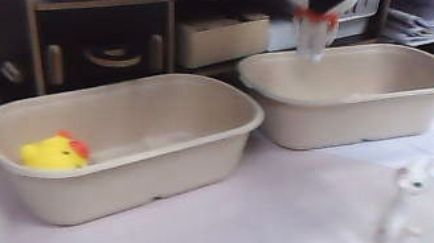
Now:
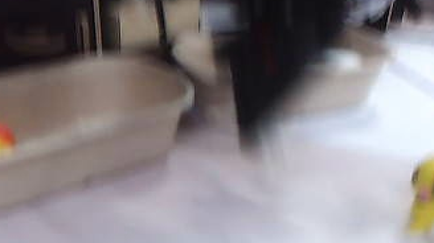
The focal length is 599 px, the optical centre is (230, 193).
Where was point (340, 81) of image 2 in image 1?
[406, 103]
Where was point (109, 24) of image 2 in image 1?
[181, 44]
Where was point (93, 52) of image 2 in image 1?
[165, 71]
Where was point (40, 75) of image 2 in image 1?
[114, 91]
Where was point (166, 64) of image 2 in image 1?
[232, 81]
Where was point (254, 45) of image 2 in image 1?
moved
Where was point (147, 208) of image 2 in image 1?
[213, 225]
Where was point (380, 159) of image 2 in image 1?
out of view
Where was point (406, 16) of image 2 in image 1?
out of view
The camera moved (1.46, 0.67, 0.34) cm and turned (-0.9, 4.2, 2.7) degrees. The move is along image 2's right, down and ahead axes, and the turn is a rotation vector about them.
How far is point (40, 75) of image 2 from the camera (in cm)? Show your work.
Same point in image 1: (114, 91)
Lens distortion: small
Corrected for the turn = (114, 91) rotated by (0.9, -4.2, -2.7) degrees = (62, 86)
Disparity in x = 62 - 40 = 22 px
Pixels from centre = 62 - 230 = -168 px
Depth = (focal length * move right - pixels from centre * move ahead) / disparity = (599 * 1.46 - (-168) * 0.34) / 22 = (874.54 - (-57.12)) / 22 = 931.66 / 22 = 42.3 cm
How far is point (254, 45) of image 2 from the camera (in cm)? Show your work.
Same point in image 1: it moved, so can't triangulate
Depth ~ 31.6 cm
